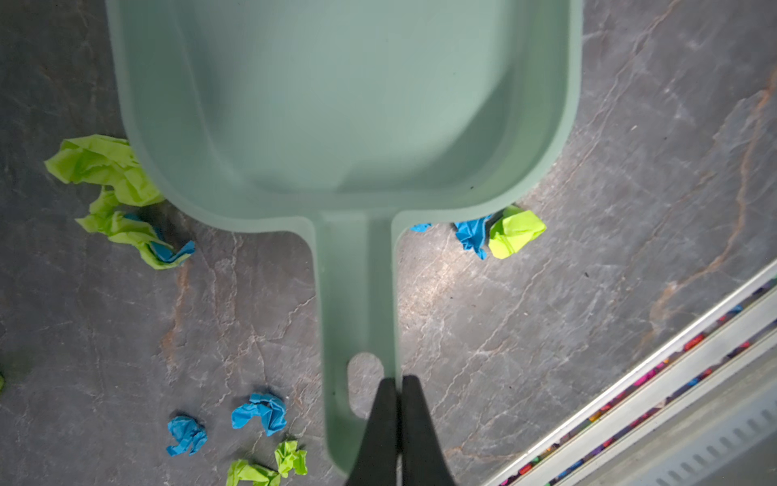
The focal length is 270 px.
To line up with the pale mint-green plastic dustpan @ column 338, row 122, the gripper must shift left.
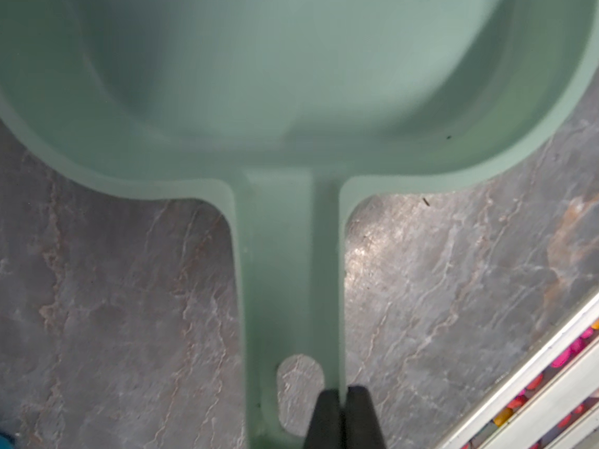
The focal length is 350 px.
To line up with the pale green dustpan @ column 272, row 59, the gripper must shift left.
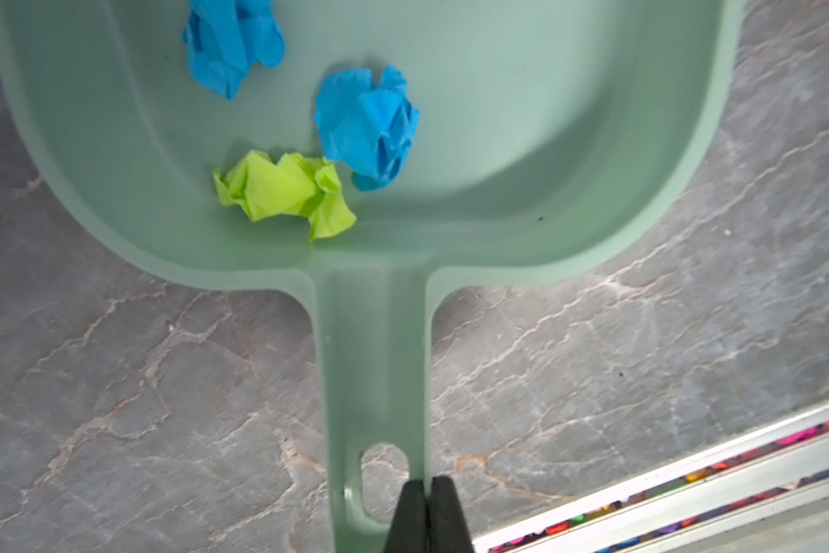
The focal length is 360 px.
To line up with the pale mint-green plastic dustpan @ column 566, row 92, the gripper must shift right.
